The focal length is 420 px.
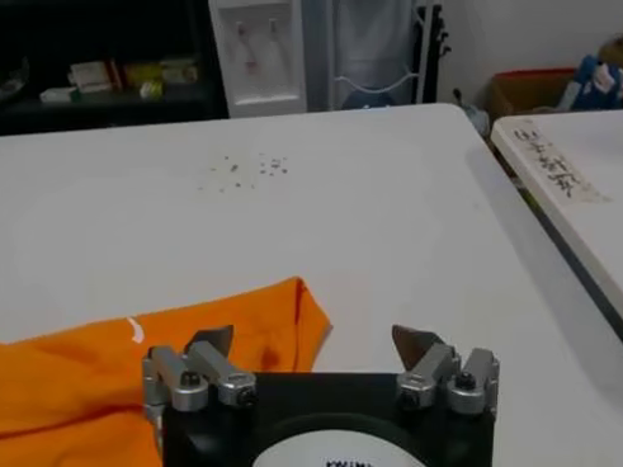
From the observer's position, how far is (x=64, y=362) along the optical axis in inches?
13.03

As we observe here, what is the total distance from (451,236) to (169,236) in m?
0.30

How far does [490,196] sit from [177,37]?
5.346ft

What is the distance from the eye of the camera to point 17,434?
290mm

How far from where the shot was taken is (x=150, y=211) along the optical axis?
494mm

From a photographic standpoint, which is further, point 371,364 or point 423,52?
point 423,52

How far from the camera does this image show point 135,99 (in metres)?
1.62

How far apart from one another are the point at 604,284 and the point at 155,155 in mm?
549

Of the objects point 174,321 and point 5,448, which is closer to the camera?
point 5,448

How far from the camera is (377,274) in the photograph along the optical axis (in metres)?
0.40

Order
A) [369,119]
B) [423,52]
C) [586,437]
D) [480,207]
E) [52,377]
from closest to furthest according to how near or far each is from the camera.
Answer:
[586,437], [52,377], [480,207], [369,119], [423,52]

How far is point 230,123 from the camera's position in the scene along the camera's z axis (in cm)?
65.6

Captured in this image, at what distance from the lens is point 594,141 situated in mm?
472

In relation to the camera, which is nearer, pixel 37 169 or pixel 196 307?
pixel 196 307

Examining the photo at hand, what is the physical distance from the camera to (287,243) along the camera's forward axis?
0.44 meters

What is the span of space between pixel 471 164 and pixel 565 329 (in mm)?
248

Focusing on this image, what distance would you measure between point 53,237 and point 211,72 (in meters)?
1.41

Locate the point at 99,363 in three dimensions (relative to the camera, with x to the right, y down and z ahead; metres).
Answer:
(-0.172, 0.105, 0.328)

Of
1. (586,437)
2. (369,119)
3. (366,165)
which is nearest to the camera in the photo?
(586,437)

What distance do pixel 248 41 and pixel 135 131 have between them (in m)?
0.91

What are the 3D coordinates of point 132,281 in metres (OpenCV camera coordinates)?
(-0.179, 0.047, 0.406)

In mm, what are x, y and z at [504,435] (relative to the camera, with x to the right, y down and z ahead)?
(128, 135, 280)

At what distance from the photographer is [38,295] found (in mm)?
400
